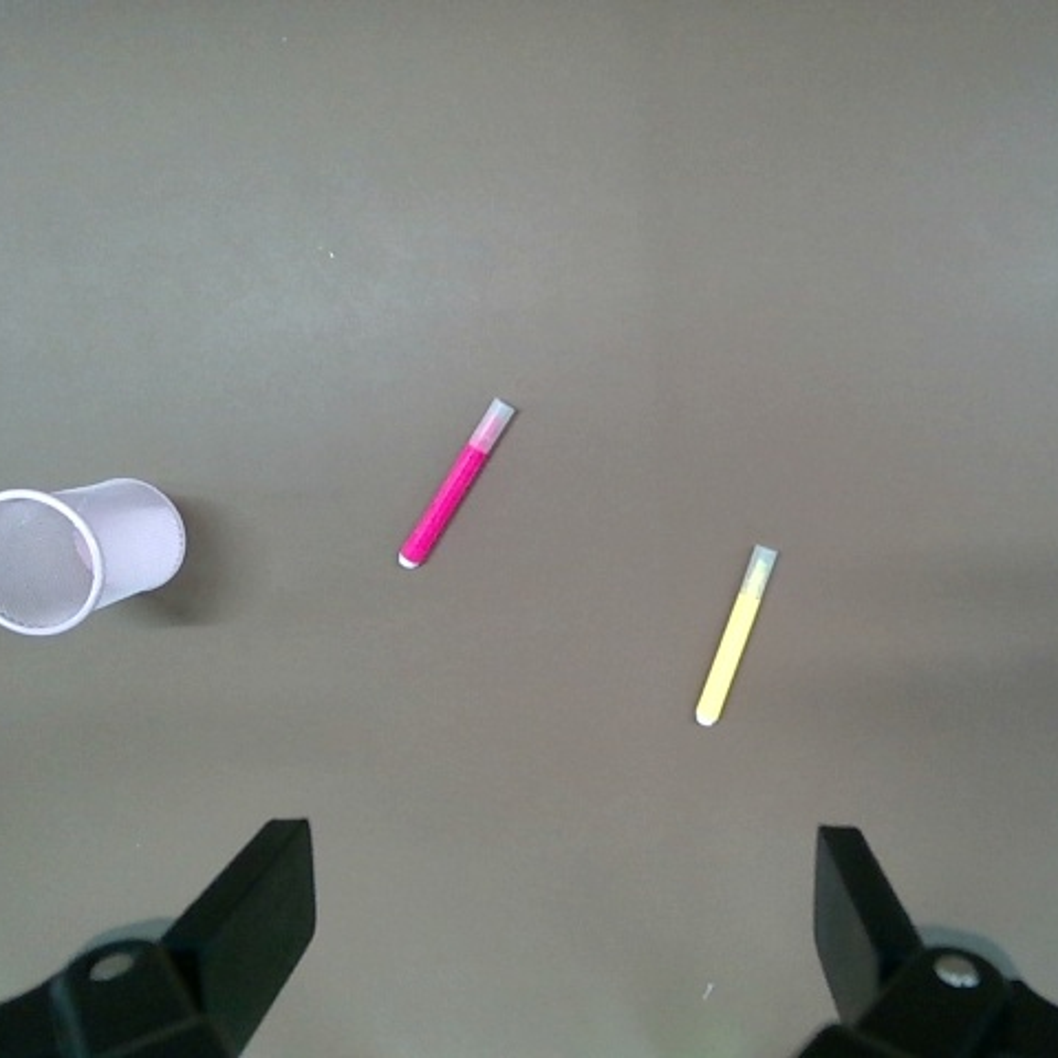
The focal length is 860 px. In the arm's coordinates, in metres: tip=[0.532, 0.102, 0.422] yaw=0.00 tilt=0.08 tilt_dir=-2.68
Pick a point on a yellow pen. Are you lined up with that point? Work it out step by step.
Yellow pen: pixel (763, 556)
Spot straight below the gripper: (653, 523)
Error right in the picture ≈ 0.075 m
Error up in the picture ≈ -0.023 m
Picture right, in the arm's axes = (cos(yaw), sin(yaw)) = (cos(0.00), sin(0.00)) = (1.000, 0.000)
Picture up, in the arm's axes = (-sin(yaw), cos(yaw)) = (0.000, 1.000)
Move = error right × picture right + error up × picture up = 0.075 × (1.000, 0.000) + (-0.023) × (0.000, 1.000) = (0.075, -0.023) m
Target = tip + move = (0.532, 0.102) + (0.075, -0.023) = (0.607, 0.079) m
Length of the move = √(0.075² + (-0.023)²) = 0.078 m
Lined up (within 0.02 m)? 0.078 ≥ 0.02, so no
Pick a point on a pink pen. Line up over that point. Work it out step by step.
Pink pen: pixel (470, 463)
Spot straight below the gripper: (653, 523)
Error right in the picture ≈ -0.124 m
Error up in the picture ≈ 0.043 m
Picture right, in the arm's axes = (cos(yaw), sin(yaw)) = (cos(0.00), sin(0.00)) = (1.000, 0.000)
Picture up, in the arm's axes = (-sin(yaw), cos(yaw)) = (0.000, 1.000)
Move = error right × picture right + error up × picture up = -0.124 × (1.000, 0.000) + 0.043 × (0.000, 1.000) = (-0.124, 0.043) m
Target = tip + move = (0.532, 0.102) + (-0.124, 0.043) = (0.408, 0.145) m
Length of the move = √((-0.124)² + 0.043²) = 0.131 m
Lined up to begin with (within 0.02 m)? 0.131 ≥ 0.02, so no
